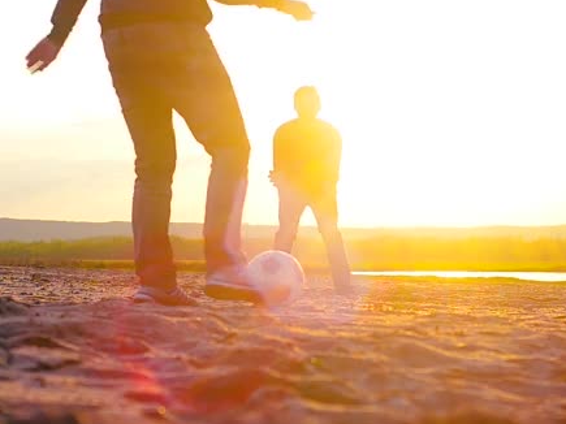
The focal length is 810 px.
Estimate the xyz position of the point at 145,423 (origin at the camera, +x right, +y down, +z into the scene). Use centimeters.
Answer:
(-39, 60, 230)

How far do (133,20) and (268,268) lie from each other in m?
2.22

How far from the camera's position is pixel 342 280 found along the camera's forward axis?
1123 centimetres

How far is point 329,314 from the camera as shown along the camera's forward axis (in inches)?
239

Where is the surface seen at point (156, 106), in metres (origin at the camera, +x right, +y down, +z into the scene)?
(-0.89, -0.75, 5.78)

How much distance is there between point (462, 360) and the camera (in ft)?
12.2

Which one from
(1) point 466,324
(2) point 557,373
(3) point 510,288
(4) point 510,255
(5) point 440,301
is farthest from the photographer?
(4) point 510,255

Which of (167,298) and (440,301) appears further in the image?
(440,301)

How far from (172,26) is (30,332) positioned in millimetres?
2562

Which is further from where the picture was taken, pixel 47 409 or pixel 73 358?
pixel 73 358

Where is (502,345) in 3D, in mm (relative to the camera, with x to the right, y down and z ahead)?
(1176, 714, 4306)

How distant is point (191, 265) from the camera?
93.6 ft

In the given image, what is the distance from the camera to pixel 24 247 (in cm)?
4295

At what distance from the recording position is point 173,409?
260cm

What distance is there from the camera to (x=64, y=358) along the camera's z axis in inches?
136

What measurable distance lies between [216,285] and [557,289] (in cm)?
1111

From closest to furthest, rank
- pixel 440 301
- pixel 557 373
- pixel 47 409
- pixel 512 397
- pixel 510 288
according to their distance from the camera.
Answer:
pixel 47 409, pixel 512 397, pixel 557 373, pixel 440 301, pixel 510 288

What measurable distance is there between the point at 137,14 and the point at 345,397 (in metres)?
3.65

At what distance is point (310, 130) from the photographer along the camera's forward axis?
10.7 meters

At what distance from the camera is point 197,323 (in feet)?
14.7

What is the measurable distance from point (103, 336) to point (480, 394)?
1880 millimetres

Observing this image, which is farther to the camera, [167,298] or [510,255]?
[510,255]

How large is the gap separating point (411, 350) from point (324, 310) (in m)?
2.91
